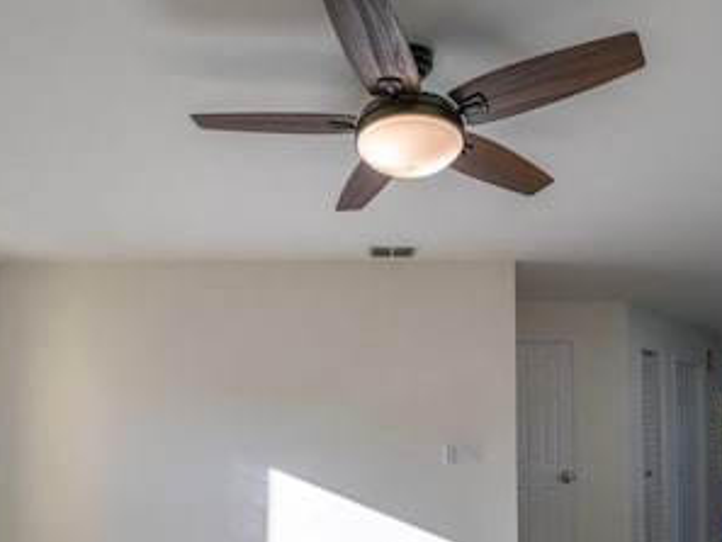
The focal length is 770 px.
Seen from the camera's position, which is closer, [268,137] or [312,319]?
[268,137]

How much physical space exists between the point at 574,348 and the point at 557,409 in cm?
52

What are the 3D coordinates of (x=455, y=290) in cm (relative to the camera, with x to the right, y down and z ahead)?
(59, 13, 479)

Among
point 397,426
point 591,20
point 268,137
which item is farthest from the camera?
point 397,426

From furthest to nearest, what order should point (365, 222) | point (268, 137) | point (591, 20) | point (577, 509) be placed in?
1. point (577, 509)
2. point (365, 222)
3. point (268, 137)
4. point (591, 20)

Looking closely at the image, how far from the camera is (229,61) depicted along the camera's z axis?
7.34 feet

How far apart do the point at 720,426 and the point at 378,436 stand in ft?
17.8

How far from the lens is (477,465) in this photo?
15.1 ft

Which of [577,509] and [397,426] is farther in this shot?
[577,509]

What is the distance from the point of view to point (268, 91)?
2441 mm

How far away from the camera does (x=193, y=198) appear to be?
11.5 ft

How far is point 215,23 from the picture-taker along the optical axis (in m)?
2.04

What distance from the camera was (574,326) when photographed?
633 centimetres

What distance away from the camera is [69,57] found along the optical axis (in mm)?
2207

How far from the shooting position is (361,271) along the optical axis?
4.83 meters

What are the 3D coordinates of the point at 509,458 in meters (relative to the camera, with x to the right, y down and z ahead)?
(0.90, 1.14, 4.57)

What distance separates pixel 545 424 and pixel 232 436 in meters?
2.78

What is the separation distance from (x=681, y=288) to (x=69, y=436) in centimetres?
440

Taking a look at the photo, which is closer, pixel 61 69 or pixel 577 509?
pixel 61 69

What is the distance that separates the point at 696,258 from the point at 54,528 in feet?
14.0

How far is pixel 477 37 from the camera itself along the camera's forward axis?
211cm

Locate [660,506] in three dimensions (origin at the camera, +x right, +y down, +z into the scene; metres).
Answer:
(2.70, 2.14, 6.76)

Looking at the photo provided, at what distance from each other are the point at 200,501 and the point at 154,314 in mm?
1191
